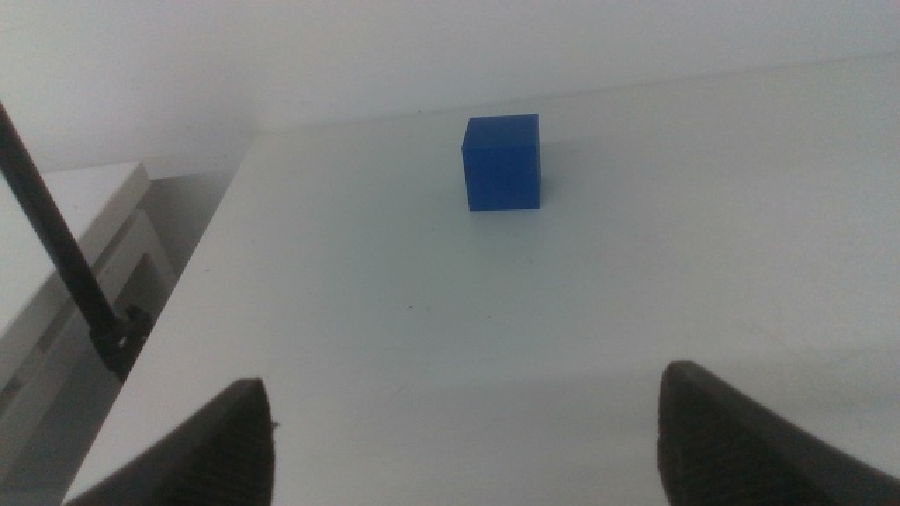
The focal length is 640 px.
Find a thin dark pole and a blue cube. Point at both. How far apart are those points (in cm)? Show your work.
Thin dark pole: at (63, 246), depth: about 41.3 cm
Blue cube: at (502, 163), depth: about 40.8 cm
Difference in the image plane: about 28.8 cm
Depth difference = 41.3 - 40.8 = 0.5 cm
Total distance = sqrt(difference in the image plane^2 + depth difference^2) = sqrt(28.8^2 + 0.5^2) = 28.8 cm
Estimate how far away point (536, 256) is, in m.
0.390
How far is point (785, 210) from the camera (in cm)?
39.4
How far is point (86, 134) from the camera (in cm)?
61.7
